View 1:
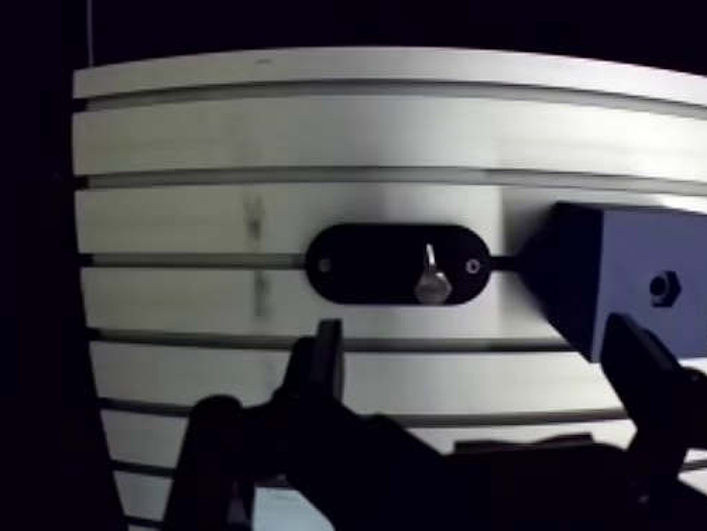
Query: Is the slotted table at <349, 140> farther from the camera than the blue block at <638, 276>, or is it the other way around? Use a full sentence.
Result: As for the slotted table at <349, 140> and the blue block at <638, 276>, the farther away is the slotted table.
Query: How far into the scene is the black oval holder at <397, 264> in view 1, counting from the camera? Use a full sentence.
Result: In camera coordinates, the black oval holder at <397, 264> in view 1 has a depth of 295 mm.
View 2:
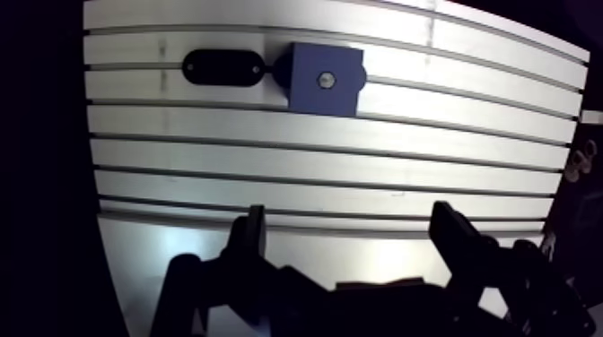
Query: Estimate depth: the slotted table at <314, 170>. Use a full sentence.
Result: Seen from the camera, the slotted table at <314, 170> lies at a depth of 473 mm.
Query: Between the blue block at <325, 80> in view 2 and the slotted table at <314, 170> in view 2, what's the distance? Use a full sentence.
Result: The Euclidean distance from the blue block at <325, 80> in view 2 to the slotted table at <314, 170> in view 2 measures 151 mm.
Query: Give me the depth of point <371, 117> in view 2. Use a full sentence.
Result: The z-distance from the camera to point <371, 117> in view 2 is 449 mm.
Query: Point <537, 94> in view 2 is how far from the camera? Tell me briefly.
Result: Point <537, 94> in view 2 sits 428 mm from the camera.
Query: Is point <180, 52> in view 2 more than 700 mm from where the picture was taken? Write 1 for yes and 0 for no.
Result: 0
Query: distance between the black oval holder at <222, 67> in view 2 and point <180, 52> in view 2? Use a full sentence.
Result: The distance from the black oval holder at <222, 67> in view 2 to point <180, 52> in view 2 is 63 mm.
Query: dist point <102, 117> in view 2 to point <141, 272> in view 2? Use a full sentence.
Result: The distance of point <102, 117> in view 2 from point <141, 272> in view 2 is about 262 mm.
